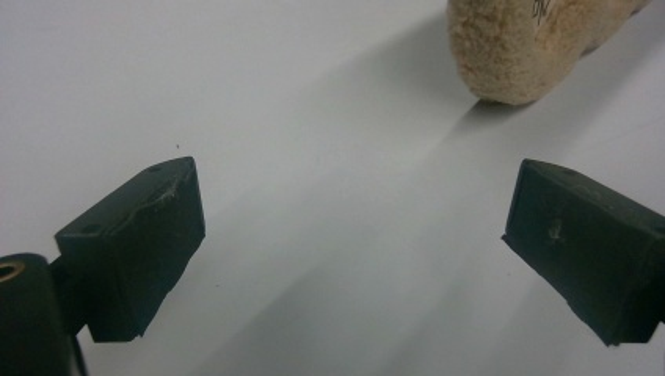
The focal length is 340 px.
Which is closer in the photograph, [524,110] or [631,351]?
[631,351]

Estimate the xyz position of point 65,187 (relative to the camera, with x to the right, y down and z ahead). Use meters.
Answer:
(-0.118, 0.000, 0.149)

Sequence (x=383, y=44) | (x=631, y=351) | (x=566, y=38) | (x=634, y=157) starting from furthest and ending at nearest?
(x=383, y=44), (x=566, y=38), (x=634, y=157), (x=631, y=351)

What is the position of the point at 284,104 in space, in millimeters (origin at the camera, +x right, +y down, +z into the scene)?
(-27, -47, 189)

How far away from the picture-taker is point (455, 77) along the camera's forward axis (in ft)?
0.683

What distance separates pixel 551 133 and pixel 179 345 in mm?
195

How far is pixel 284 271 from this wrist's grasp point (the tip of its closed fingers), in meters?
0.047

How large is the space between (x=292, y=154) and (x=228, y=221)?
4.6 centimetres

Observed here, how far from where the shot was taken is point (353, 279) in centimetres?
12.6

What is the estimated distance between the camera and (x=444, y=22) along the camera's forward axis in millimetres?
251

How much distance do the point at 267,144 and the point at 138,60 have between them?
0.380 ft

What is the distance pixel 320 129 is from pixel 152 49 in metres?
0.134

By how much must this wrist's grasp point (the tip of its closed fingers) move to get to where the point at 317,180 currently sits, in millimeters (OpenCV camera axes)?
(-12, 1, 48)

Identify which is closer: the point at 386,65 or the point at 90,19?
the point at 386,65

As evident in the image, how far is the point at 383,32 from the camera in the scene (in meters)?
0.241

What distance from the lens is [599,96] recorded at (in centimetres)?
19.8

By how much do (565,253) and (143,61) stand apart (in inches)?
9.32

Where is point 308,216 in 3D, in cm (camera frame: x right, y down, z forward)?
(-1.0, 1.2, 14.3)

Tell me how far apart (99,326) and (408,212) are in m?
0.113

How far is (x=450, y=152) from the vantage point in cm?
16.8

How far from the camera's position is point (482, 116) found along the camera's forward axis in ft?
0.610

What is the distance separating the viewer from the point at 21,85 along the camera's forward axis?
19.4cm

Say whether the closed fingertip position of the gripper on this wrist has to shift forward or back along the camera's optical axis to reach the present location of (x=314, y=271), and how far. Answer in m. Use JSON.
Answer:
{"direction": "forward", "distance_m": 0.020}

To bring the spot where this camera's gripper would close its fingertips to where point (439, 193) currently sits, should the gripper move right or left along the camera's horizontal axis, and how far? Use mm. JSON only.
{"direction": "right", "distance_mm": 43}

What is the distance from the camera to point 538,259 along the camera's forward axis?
0.271 feet

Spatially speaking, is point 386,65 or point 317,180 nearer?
point 317,180

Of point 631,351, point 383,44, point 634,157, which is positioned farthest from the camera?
point 383,44
